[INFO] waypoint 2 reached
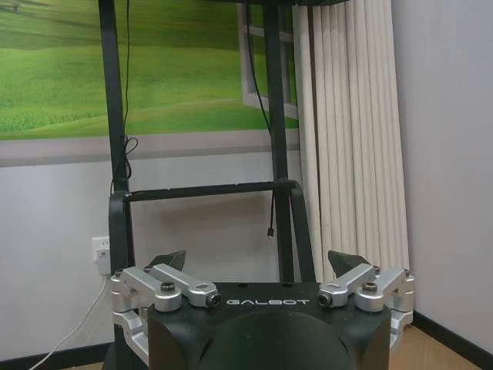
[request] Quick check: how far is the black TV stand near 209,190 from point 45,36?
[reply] approx 0.744 metres
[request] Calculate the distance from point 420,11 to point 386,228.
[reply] I'd say 0.735 metres.
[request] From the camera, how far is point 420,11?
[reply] It's about 0.981 metres away.
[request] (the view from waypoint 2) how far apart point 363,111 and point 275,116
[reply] 0.313 metres
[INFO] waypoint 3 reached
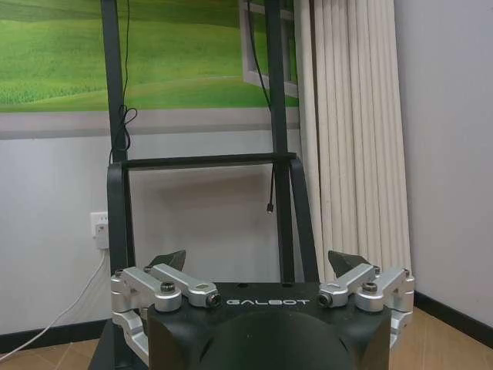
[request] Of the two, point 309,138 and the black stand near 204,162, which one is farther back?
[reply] Point 309,138, it's more distant.
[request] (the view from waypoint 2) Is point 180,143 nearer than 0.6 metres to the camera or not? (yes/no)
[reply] no
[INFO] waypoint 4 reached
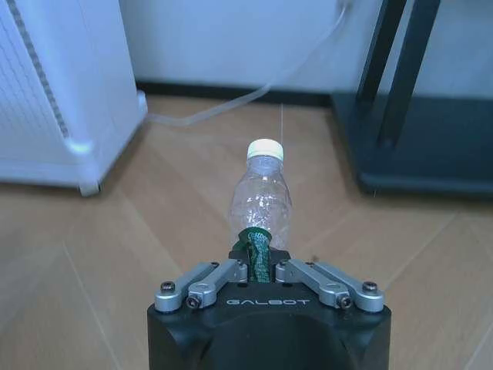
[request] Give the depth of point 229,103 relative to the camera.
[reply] Its depth is about 0.968 metres.
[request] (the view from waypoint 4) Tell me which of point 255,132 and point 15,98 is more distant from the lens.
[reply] Point 255,132, by depth.
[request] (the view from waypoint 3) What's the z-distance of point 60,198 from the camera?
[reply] About 0.981 metres from the camera.
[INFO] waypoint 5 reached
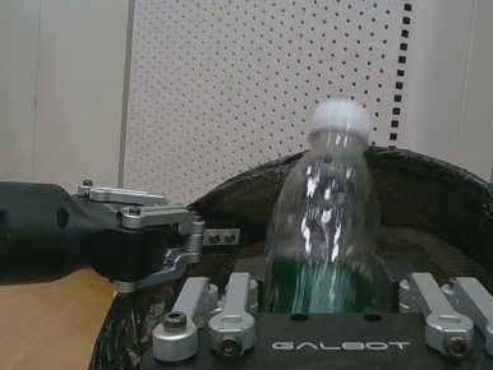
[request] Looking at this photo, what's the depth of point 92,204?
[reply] 0.268 metres or so.
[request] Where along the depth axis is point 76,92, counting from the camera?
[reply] Roughly 1.079 metres from the viewpoint.
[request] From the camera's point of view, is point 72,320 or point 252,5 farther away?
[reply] Point 72,320 is deeper.
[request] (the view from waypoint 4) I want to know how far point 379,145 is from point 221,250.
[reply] Just about 0.417 metres.
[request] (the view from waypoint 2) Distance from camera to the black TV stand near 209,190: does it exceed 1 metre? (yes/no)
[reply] no
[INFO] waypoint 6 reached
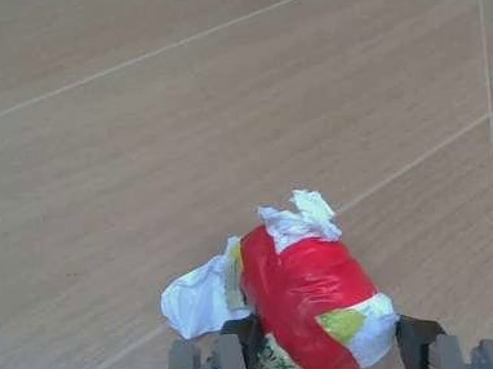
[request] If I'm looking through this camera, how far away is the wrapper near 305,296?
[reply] 0.180 metres.
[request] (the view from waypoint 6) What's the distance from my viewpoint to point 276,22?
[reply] Roughly 0.325 metres.
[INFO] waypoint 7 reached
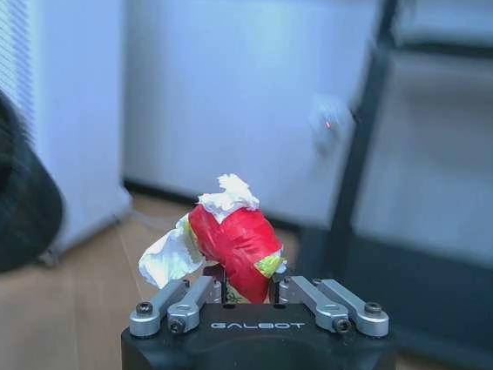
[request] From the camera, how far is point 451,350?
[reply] Maybe 0.569 metres.
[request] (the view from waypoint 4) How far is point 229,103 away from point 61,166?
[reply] My estimate is 0.552 metres.
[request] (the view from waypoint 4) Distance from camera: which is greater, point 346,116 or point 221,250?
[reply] The farther one is point 346,116.
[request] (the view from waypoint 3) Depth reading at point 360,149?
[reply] That's 1.042 metres.
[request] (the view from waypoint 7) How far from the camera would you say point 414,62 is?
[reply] Approximately 0.819 metres.
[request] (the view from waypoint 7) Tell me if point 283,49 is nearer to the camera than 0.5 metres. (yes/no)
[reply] no
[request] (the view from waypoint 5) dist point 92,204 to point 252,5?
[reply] Estimated: 0.465 metres.
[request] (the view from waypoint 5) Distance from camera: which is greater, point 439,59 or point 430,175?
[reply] I'd go with point 439,59.
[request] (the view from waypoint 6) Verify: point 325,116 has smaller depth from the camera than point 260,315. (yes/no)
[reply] no
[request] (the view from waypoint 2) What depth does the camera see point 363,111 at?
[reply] About 1.043 metres.
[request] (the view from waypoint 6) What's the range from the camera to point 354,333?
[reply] Estimated at 0.176 metres.
